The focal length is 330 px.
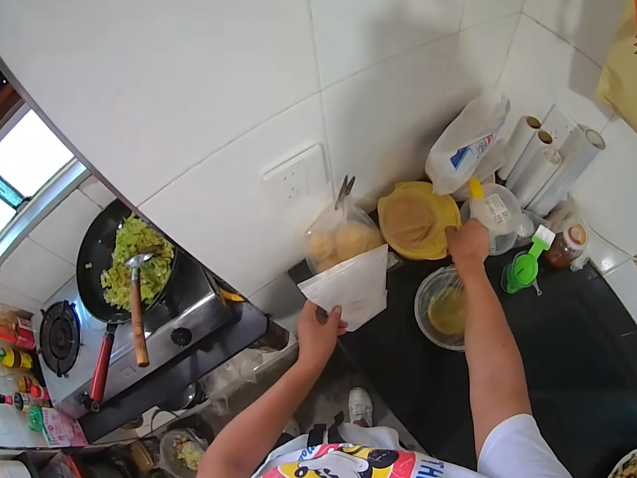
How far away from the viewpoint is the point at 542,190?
580 millimetres

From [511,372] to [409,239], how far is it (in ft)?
1.020

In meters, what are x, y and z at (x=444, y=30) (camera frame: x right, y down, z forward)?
(0.172, -0.290, 0.362)

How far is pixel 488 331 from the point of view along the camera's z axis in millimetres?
391

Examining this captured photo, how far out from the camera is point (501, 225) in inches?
22.83

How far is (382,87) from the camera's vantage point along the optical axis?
413 mm

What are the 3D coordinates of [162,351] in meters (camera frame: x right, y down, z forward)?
(-0.408, 0.294, 0.743)

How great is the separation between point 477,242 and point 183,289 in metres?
0.659

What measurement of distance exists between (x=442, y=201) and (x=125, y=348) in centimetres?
85.2

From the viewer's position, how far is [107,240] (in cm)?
72.7

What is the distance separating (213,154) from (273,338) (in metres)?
0.965

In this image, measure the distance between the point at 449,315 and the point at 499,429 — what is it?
0.409 meters

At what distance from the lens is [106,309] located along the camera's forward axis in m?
0.685

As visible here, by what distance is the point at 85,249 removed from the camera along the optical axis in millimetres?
721

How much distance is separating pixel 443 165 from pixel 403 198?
0.118 metres

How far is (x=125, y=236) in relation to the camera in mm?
782

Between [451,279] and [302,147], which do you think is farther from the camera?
[451,279]

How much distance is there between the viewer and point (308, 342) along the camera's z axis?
0.482 metres

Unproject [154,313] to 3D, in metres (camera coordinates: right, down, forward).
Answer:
(-0.436, 0.199, 0.770)
